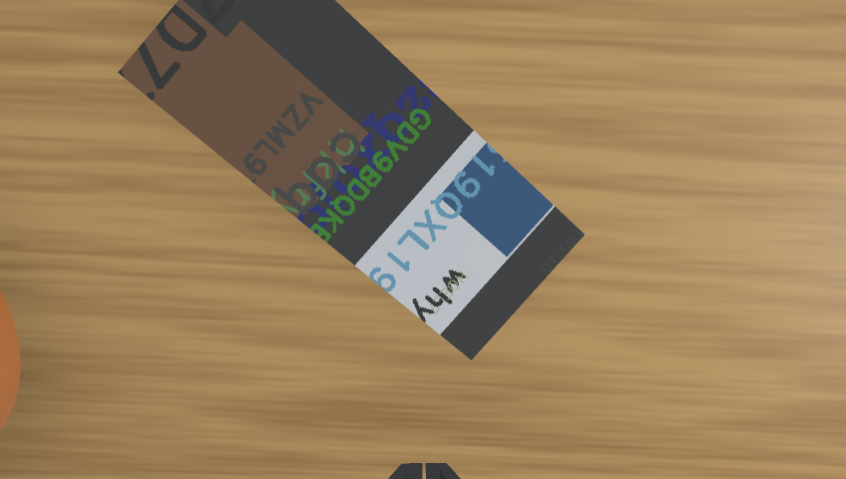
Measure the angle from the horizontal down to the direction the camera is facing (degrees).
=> Around 65 degrees
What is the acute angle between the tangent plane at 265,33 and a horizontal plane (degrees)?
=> Around 16 degrees
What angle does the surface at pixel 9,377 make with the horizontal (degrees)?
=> Around 88 degrees
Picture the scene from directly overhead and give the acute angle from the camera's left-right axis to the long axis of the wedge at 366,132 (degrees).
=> Around 43 degrees
